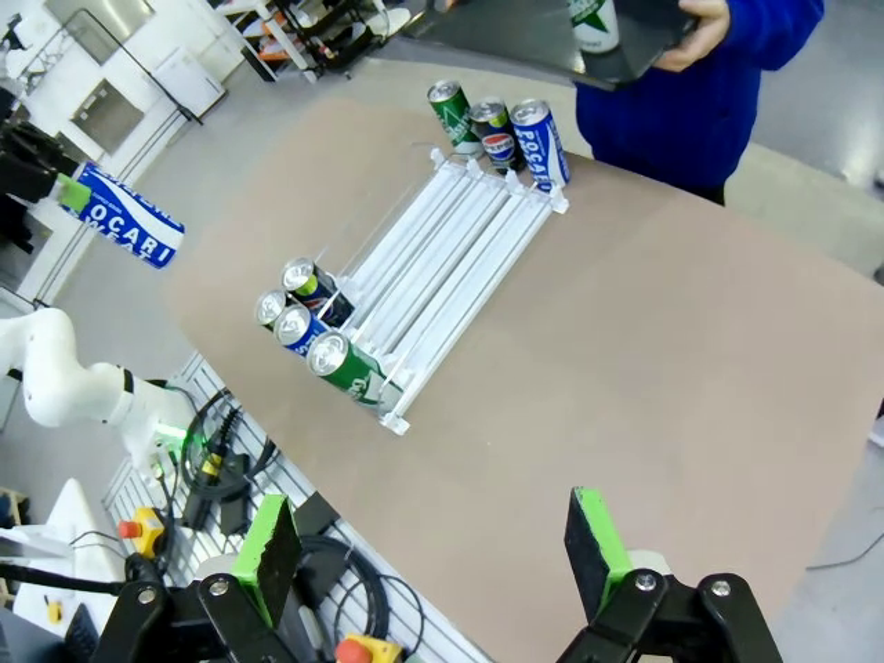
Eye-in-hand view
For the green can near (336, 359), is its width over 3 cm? yes
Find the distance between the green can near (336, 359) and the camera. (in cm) It's 51.1 cm away.
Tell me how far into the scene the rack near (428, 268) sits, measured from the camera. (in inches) Depth: 27.2 in.
